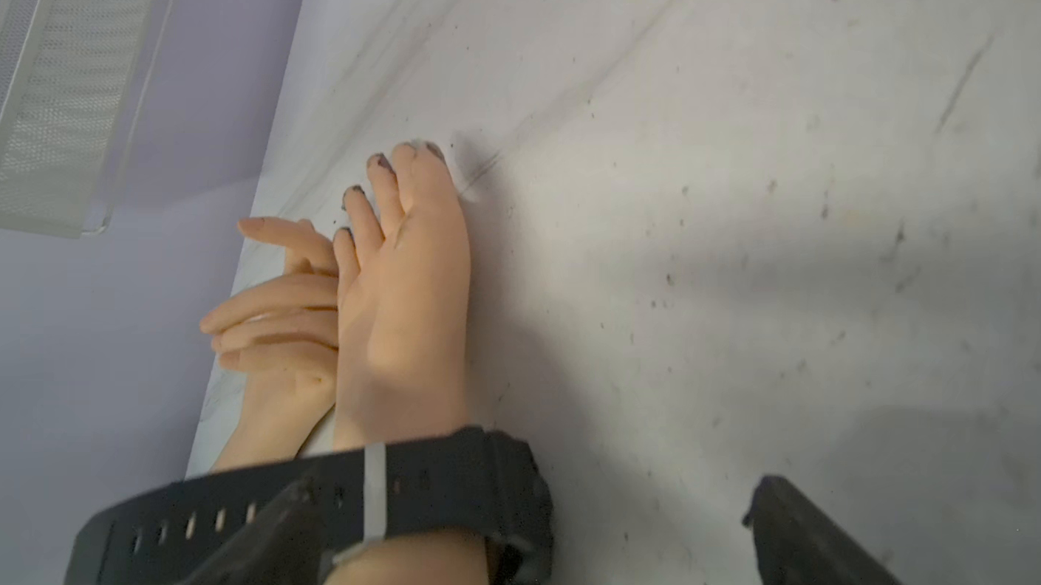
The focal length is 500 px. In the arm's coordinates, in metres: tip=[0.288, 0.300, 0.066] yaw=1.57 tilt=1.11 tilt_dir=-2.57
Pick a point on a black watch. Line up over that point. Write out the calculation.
Black watch: pixel (463, 481)
Spot straight below the gripper: (683, 493)
Gap right in the picture ≈ -0.040 m
Gap up in the picture ≈ 0.002 m
Picture right, in the arm's axes = (cos(yaw), sin(yaw)) = (cos(1.57), sin(1.57)) = (0.001, 1.000)
Picture up, in the arm's axes = (-sin(yaw), cos(yaw)) = (-1.000, 0.001)
Move = gap right · picture right + gap up · picture up = -0.040 · (0.001, 1.000) + 0.002 · (-1.000, 0.001) = (-0.002, -0.040) m
New position = tip + move = (0.288, 0.300) + (-0.002, -0.040) = (0.286, 0.260) m
Distance to move = √((-0.002)² + (-0.040)²) = 0.040 m
Already lined up (within 0.02 m)? 0.040 ≥ 0.02, so no
